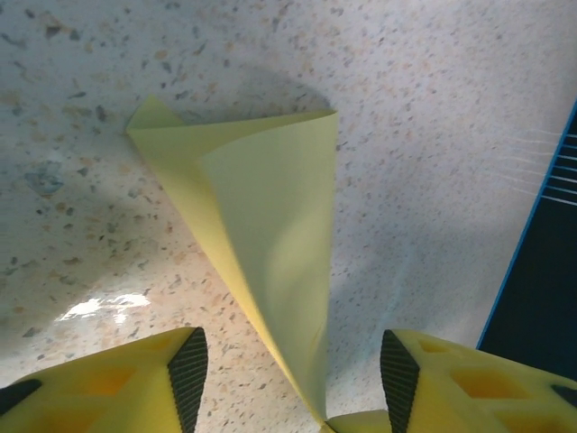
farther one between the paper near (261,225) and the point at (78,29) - the paper near (261,225)
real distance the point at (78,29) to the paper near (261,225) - 8 centimeters
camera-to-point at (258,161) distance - 12 centimeters
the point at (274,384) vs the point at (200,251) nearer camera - the point at (200,251)
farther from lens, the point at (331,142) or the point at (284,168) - the point at (331,142)
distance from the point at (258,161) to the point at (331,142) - 4 centimeters
